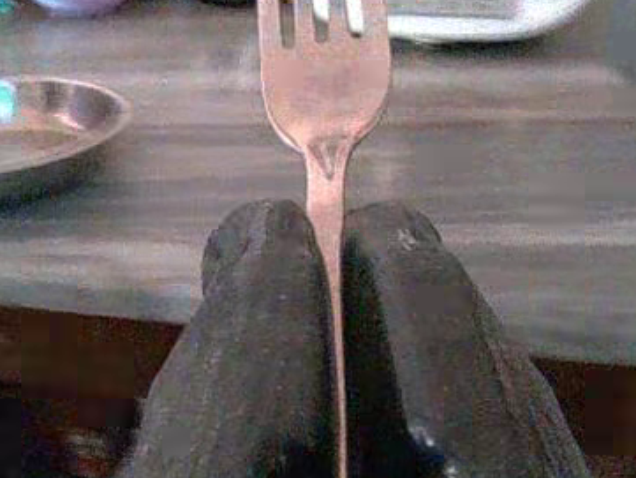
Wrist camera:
Between the spot at pixel x=384, y=214 and the spot at pixel x=277, y=112, how far is it, in centimeters? Round it. Format: JSON
Answer: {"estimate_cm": 3}
Depth estimate for the spot at pixel x=552, y=168, please. Measure in centimeters. Round it. Format: JSON
Answer: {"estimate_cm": 41}
Tell me how far into the scene the spot at pixel x=180, y=274 sits, measured from the camera. Measure in centimeters. Round it. Format: JSON
Answer: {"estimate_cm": 30}
From the spot at pixel x=552, y=168, how far is the spot at pixel x=177, y=272, in centimeters? Round it. Format: JSON
Answer: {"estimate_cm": 23}
Can you tell if the spot at pixel x=277, y=112 is closer to the camera than the spot at pixel x=177, y=272? Format: JSON
Answer: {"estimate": true}
Identify whichever of the spot at pixel x=377, y=67 and the spot at pixel x=384, y=214 lies farther from the camera. Format: JSON
Answer: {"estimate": "spot at pixel x=377, y=67"}
please estimate depth for the spot at pixel x=273, y=298
Measure in centimeters. Round it. Format: JSON
Answer: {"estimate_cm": 7}
Between the spot at pixel x=180, y=274 and the spot at pixel x=377, y=67, how far is it, in centimeters? Round it. Format: JSON
Answer: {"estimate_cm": 20}
